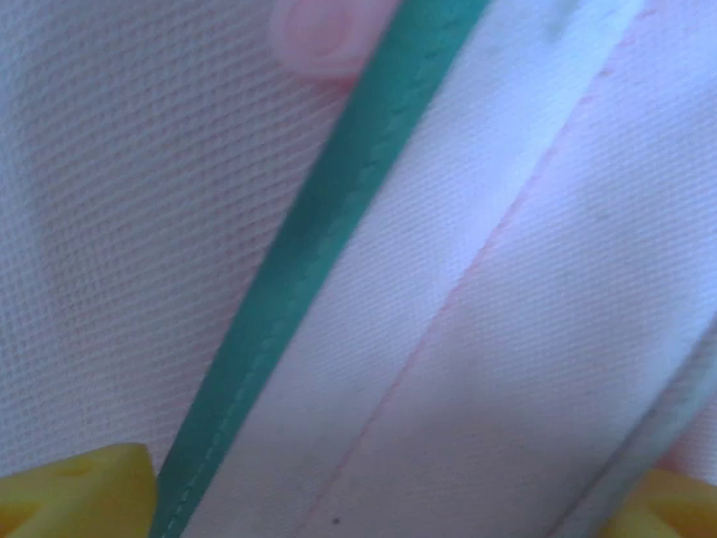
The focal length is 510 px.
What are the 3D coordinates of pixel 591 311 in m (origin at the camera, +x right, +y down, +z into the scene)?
(0.035, 0.006, 0.078)

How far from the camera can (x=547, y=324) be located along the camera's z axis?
79 mm

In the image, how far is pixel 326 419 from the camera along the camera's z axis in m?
0.088

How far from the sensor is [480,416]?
3.20 inches

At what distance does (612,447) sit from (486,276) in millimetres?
33

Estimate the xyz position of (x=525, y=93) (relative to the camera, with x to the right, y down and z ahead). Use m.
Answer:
(0.023, -0.025, 0.073)

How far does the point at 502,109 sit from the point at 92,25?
0.062m

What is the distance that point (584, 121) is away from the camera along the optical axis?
7.4cm

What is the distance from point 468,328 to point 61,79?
0.074 meters

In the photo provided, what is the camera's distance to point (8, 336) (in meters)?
0.092

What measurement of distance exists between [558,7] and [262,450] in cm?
8.4

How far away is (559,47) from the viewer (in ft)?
0.235

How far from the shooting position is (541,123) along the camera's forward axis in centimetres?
7.4

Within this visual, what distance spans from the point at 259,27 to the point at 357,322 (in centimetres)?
4.7

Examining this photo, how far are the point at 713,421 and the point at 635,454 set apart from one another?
0.048ft

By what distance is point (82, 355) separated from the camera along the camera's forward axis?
0.303 ft

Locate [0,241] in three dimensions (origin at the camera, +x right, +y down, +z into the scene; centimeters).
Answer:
(-6.3, -0.5, 8.7)

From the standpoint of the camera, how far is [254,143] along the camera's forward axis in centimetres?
8.0
